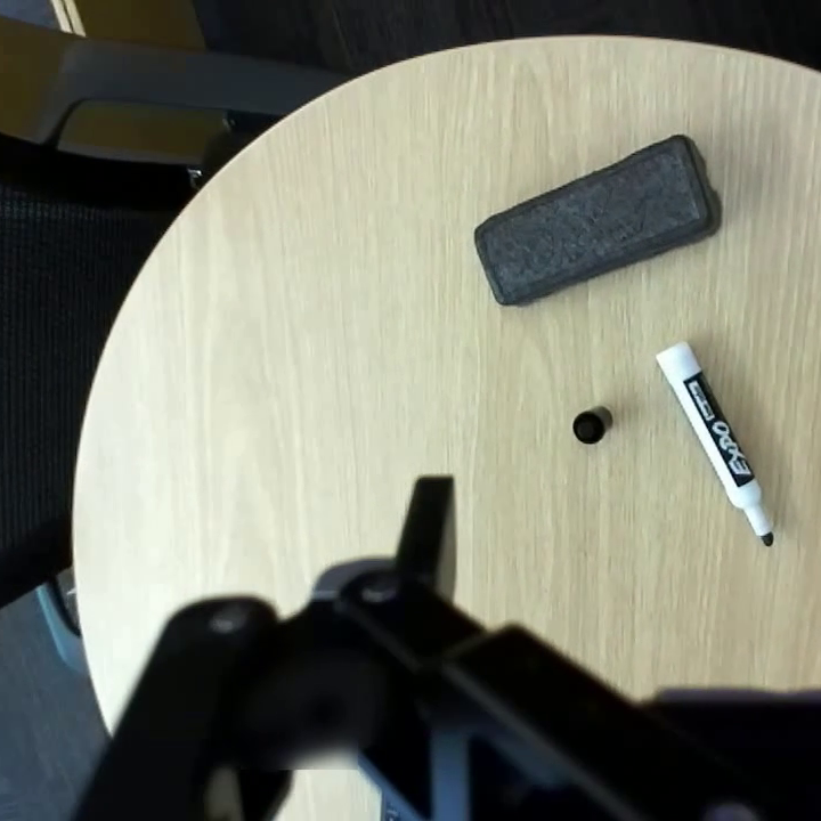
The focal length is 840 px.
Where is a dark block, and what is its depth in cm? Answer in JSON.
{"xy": [595, 221], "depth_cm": 44.0}
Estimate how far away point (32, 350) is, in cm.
72.3
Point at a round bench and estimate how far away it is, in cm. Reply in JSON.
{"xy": [263, 399], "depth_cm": 57.4}
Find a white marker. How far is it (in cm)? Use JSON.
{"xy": [708, 430], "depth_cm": 44.5}
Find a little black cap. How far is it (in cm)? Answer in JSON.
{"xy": [592, 427], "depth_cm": 46.1}
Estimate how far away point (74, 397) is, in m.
0.773
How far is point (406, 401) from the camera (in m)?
0.532
